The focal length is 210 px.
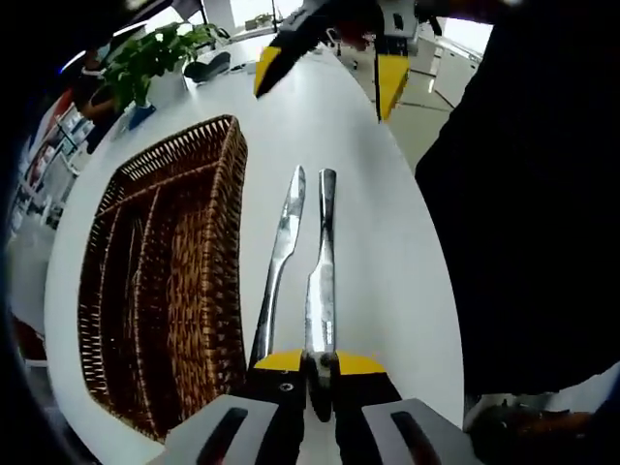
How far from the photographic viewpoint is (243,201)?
0.671ft

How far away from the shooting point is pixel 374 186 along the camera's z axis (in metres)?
0.21

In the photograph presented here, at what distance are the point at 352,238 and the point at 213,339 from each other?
141mm

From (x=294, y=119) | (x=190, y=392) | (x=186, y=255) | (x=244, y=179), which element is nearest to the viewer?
(x=190, y=392)

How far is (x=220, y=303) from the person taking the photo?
0.435 ft

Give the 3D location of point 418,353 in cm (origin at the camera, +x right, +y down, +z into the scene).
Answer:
(8.3, 8.8, 14.7)

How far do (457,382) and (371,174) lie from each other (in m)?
0.24

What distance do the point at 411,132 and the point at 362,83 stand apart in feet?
3.09

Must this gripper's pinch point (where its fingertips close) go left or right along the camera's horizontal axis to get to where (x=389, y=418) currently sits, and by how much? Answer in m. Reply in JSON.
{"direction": "right", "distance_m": 0.024}

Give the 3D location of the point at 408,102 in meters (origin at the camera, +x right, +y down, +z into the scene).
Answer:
(0.850, -1.471, 1.488)

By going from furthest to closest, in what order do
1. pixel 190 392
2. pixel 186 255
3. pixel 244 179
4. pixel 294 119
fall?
pixel 294 119, pixel 244 179, pixel 186 255, pixel 190 392

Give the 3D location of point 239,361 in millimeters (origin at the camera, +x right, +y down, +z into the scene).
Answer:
(-66, 89, 138)

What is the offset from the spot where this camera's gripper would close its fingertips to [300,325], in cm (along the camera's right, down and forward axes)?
(-1.5, 1.1, 3.5)

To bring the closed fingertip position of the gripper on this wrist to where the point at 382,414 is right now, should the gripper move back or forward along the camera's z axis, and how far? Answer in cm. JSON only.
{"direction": "back", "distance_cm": 7.6}

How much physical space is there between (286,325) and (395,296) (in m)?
0.10

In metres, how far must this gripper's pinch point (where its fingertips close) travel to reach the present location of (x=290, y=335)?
0.04

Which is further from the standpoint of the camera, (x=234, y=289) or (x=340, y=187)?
(x=340, y=187)

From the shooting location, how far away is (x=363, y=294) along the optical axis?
6.59 inches

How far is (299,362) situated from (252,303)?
0.09m

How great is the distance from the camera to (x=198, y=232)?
0.613 ft

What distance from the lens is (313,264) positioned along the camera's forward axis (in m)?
0.18

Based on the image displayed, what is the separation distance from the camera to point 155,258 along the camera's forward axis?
0.15 m

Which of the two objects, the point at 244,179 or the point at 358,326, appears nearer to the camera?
the point at 358,326

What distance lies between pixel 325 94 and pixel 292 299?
34.6 cm

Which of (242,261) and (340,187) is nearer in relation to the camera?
(242,261)

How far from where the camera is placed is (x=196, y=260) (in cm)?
17.6

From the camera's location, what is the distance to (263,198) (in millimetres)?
205
